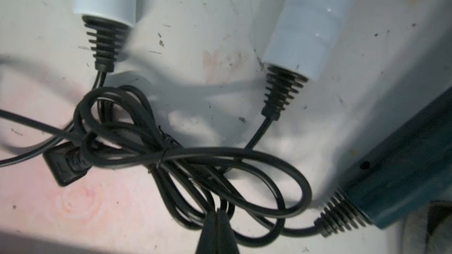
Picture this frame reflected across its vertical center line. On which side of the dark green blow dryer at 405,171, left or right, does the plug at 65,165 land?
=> right
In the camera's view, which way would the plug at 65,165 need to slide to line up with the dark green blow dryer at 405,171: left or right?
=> right
